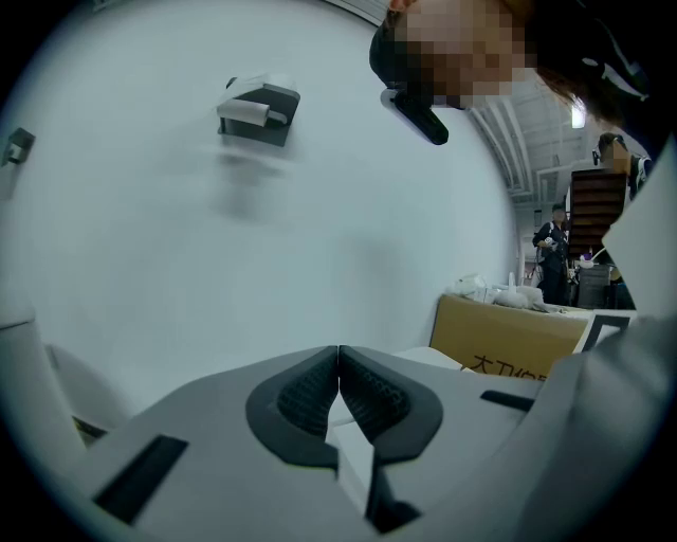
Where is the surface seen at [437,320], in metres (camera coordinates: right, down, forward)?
(0.481, 0.253, 0.708)

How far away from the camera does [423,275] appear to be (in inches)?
24.85

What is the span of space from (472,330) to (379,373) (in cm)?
74.3

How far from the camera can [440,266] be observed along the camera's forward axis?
68.8 cm

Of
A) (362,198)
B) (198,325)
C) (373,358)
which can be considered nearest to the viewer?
(373,358)

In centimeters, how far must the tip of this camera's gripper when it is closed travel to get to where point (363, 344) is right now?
45.6

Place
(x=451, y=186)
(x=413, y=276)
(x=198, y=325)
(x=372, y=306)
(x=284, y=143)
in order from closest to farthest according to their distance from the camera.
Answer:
(x=198, y=325) < (x=284, y=143) < (x=372, y=306) < (x=413, y=276) < (x=451, y=186)

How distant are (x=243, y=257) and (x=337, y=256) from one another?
9.55 inches

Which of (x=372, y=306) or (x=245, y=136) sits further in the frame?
(x=372, y=306)

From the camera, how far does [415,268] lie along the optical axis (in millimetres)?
601

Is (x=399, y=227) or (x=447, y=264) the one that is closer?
(x=399, y=227)

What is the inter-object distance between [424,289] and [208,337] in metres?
0.764

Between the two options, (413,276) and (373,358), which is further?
(413,276)

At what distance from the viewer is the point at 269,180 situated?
1.136 feet

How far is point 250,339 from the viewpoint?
13.79 inches

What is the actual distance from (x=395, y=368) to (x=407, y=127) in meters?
0.901

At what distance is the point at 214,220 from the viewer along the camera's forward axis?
298 millimetres

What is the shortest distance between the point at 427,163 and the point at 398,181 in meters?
0.273

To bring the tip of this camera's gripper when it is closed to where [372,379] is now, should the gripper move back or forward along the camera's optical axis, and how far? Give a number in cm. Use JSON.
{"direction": "back", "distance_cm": 3.8}

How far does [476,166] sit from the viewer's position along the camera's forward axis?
953 millimetres

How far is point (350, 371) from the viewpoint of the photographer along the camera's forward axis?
0.291 feet

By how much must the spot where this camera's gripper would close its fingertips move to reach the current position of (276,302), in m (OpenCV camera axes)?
(-0.168, 0.028, 0.268)

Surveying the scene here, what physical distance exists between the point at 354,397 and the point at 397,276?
0.515m

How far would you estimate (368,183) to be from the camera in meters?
0.477

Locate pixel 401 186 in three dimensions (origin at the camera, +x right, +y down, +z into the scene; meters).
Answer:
(0.228, -0.313, 0.543)

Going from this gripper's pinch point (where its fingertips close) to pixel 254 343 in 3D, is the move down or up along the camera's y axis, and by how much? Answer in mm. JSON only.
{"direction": "down", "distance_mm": 134}

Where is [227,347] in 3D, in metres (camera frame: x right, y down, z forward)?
(-0.280, 0.194, 0.324)
